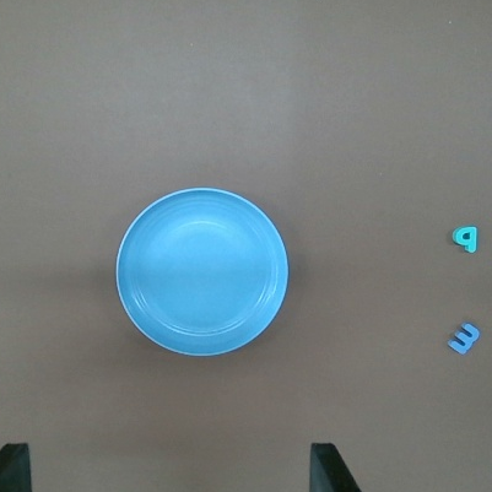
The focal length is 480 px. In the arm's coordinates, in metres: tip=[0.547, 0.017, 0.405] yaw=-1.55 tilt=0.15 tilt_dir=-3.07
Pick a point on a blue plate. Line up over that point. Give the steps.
Blue plate: at (201, 265)
Going straight down, the gripper lands at: (189, 244)
Offset right in the picture ≈ 0.014 m
Offset up in the picture ≈ -0.025 m
Picture right, in the arm's axes = (cos(yaw), sin(yaw)) = (cos(-1.55), sin(-1.55)) = (0.021, -1.000)
Picture up, in the arm's axes = (-sin(yaw), cos(yaw)) = (1.000, 0.021)
Move = offset right × picture right + offset up × picture up = 0.014 × (0.021, -1.000) + (-0.025) × (1.000, 0.021) = (-0.025, -0.015) m
New position = tip + move = (0.547, 0.017) + (-0.025, -0.015) = (0.522, 0.002) m
Length of the move = √((-0.025)² + (-0.015)²) = 0.029 m
Lined up already (within 0.02 m)? 0.029 ≥ 0.02, so no
